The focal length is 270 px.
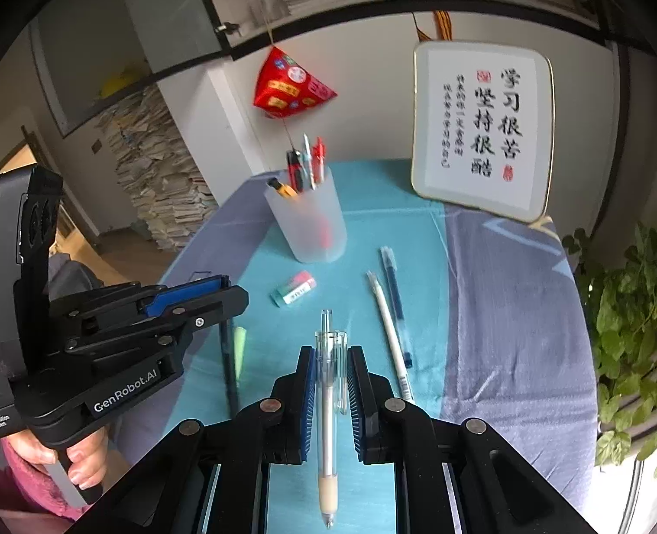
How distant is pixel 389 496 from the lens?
128mm

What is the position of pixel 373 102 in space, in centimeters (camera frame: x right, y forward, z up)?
(10.9, 56.0, 40.6)

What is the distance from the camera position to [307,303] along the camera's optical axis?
0.27 metres

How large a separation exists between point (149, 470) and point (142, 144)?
136.5 cm

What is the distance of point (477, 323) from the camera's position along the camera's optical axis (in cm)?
20.4

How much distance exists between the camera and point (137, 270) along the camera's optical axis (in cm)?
159.0

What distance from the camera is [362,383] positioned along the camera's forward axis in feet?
0.29

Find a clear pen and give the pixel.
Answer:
(328, 405)

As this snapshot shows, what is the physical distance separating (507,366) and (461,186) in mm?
234

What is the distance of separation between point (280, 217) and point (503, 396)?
0.27 m

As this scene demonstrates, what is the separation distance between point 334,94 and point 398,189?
37.9cm

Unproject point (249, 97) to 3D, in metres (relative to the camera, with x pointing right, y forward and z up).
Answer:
(-0.227, 0.636, 0.493)

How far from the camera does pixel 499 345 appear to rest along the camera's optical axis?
0.604 ft

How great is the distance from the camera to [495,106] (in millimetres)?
238

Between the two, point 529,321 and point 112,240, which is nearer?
point 529,321

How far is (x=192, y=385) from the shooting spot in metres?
0.23

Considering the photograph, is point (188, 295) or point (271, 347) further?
point (271, 347)

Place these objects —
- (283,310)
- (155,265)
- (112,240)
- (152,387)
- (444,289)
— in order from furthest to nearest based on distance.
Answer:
(112,240) > (155,265) > (283,310) > (444,289) > (152,387)
